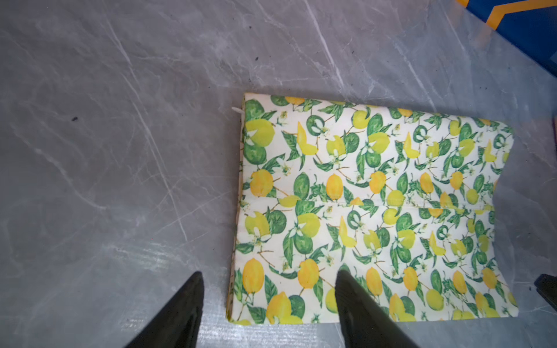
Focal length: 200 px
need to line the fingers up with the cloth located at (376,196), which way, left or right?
right
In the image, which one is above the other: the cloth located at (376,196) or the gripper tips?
the cloth located at (376,196)
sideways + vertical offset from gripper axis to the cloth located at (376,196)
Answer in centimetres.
right: 11.2 / down: 3.1
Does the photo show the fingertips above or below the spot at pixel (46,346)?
above
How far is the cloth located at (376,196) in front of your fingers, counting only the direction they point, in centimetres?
11.5
